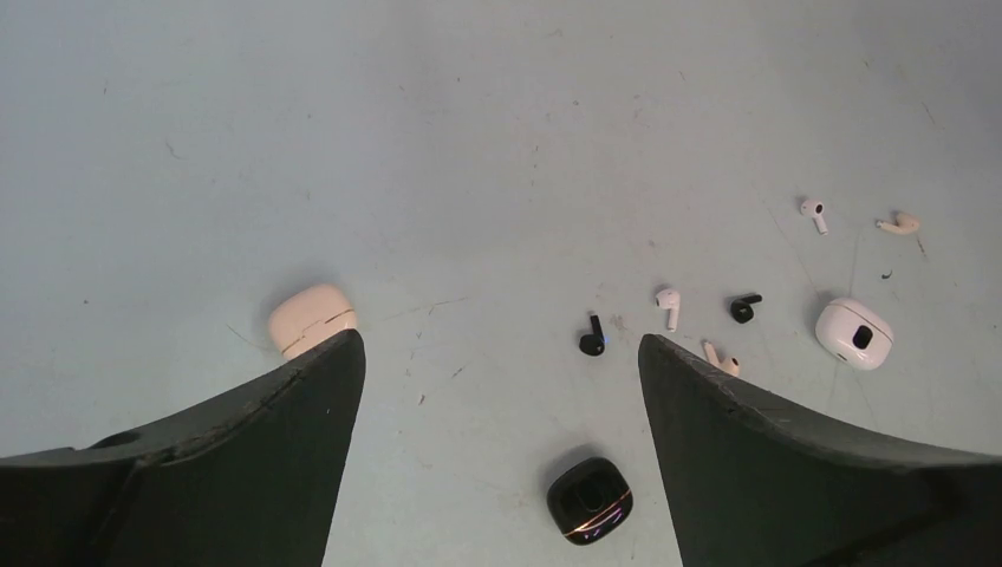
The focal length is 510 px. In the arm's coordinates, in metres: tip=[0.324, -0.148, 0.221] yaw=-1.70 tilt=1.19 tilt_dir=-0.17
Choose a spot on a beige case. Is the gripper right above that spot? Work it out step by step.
Beige case: pixel (311, 319)
Going straight down, the gripper lands at: (465, 401)
Gap right in the picture ≈ -0.104 m
Gap up in the picture ≈ 0.051 m
Picture right, in the arm's axes = (cos(yaw), sin(yaw)) = (cos(-1.70), sin(-1.70)) = (-0.129, -0.992)
Picture up, in the arm's axes = (-sin(yaw), cos(yaw)) = (0.992, -0.129)
Move = gap right · picture right + gap up · picture up = -0.104 · (-0.129, -0.992) + 0.051 · (0.992, -0.129) = (0.064, 0.097) m
Goal = tip + move = (0.324, -0.148) + (0.064, 0.097) = (0.388, -0.051) m
Distance to move = √(0.064² + 0.097²) = 0.116 m
Lined up (within 0.02 m)? 0.116 ≥ 0.02, so no
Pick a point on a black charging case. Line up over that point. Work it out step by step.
Black charging case: pixel (589, 500)
Going straight down, the gripper lands at: (465, 401)
Gap right in the picture ≈ 0.079 m
Gap up in the picture ≈ -0.062 m
Picture right, in the arm's axes = (cos(yaw), sin(yaw)) = (cos(-1.70), sin(-1.70)) = (-0.129, -0.992)
Picture up, in the arm's axes = (-sin(yaw), cos(yaw)) = (0.992, -0.129)
Move = gap right · picture right + gap up · picture up = 0.079 · (-0.129, -0.992) + (-0.062) · (0.992, -0.129) = (-0.072, -0.070) m
Goal = tip + move = (0.324, -0.148) + (-0.072, -0.070) = (0.252, -0.218) m
Distance to move = √((-0.072)² + (-0.070)²) = 0.100 m
Lined up before the move (within 0.02 m)? 0.100 ≥ 0.02, so no
